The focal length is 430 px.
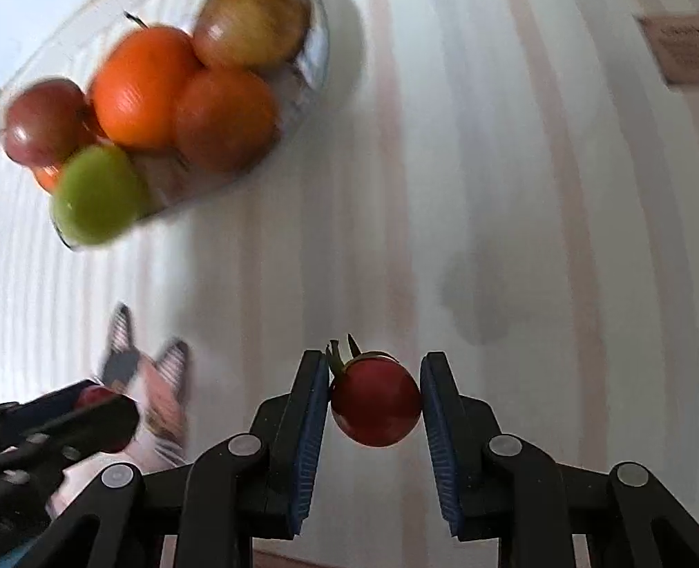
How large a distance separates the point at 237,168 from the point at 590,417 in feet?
0.675

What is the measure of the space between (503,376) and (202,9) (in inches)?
9.79

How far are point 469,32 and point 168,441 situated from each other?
30.8 centimetres

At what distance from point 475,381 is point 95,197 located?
0.217 meters

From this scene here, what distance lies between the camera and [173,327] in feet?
0.846

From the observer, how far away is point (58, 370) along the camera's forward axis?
321 millimetres

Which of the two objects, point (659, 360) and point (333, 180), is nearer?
point (659, 360)

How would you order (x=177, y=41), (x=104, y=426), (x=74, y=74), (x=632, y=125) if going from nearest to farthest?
(x=104, y=426)
(x=632, y=125)
(x=177, y=41)
(x=74, y=74)

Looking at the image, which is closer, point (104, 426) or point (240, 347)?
point (104, 426)

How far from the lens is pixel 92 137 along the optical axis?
9.58 inches

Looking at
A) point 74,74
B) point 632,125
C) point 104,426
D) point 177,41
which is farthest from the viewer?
point 74,74

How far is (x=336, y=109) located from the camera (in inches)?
8.92

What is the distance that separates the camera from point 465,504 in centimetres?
6.5

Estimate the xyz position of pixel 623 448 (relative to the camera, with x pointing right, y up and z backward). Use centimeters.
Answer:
(11.7, -7.4, -14.8)

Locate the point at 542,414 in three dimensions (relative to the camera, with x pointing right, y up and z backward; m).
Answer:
(0.082, -0.058, -0.166)

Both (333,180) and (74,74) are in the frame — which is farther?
(74,74)

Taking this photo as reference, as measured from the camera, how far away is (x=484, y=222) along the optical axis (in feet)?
0.612

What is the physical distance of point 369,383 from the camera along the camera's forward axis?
4.85 inches

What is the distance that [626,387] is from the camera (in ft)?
0.497

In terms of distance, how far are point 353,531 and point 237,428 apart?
86mm

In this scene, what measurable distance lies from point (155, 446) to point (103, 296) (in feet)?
0.404

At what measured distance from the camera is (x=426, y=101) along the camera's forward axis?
0.673ft

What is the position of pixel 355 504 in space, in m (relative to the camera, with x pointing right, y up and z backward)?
(0.002, -0.111, -0.195)
